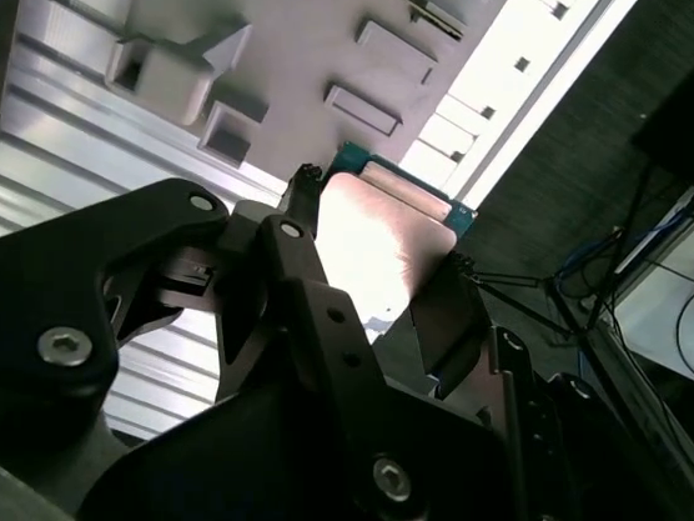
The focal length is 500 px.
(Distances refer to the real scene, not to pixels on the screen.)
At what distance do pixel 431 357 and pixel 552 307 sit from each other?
1305 millimetres

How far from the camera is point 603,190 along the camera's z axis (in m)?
1.296

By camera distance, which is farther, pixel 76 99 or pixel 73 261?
pixel 76 99

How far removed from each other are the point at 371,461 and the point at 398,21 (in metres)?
0.332

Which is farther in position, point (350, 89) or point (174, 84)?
point (350, 89)

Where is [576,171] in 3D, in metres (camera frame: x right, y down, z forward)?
(0.585, -0.226, 1.270)

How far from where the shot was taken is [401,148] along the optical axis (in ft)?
1.254

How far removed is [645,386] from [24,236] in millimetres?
1319

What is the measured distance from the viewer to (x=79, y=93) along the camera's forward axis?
0.367m

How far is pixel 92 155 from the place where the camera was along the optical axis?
1.286 feet

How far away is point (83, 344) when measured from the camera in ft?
0.208

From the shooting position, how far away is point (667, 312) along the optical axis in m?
1.341

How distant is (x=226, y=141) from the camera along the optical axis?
0.361 m

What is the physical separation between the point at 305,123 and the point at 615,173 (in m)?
1.158

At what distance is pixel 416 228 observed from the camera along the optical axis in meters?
0.143

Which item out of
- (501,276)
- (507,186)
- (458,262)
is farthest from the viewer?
(501,276)

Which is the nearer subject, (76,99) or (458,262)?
(458,262)

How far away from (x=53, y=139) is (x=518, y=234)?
1210 millimetres

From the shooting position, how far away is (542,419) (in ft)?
0.292

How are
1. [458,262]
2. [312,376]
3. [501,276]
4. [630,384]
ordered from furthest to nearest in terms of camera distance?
1. [501,276]
2. [630,384]
3. [458,262]
4. [312,376]

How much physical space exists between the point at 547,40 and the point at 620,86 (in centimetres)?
98.3

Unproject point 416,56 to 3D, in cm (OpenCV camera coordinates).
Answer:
(4.7, -13.8, 33.7)

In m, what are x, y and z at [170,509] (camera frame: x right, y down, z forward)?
(-0.020, 0.028, 0.054)
